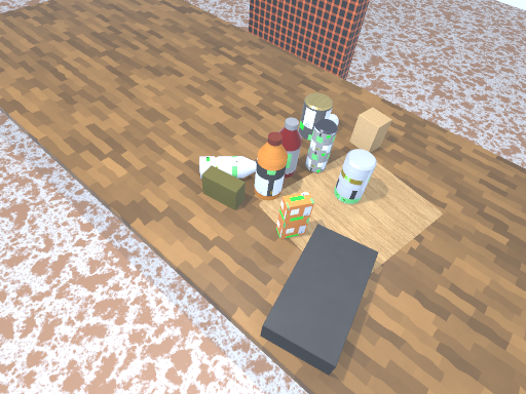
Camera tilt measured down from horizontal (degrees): 50 deg
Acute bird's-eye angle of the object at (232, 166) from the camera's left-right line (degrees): 6 deg
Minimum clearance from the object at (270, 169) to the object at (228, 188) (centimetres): 3.3 centimeters
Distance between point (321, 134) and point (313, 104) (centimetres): 13.6 centimeters
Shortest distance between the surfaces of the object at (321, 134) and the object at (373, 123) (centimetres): 12.3 centimeters
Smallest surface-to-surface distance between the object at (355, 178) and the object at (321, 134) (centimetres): 5.5 centimeters
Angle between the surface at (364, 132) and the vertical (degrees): 0 deg
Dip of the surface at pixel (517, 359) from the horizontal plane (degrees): 0 deg
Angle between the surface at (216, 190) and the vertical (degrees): 0 deg
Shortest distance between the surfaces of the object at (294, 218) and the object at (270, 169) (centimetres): 7.9 centimeters
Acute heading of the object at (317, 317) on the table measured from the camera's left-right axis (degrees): 62 deg
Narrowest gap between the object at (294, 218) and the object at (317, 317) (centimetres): 1.9 centimeters
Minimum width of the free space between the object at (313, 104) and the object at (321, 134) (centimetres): 6.8 centimeters
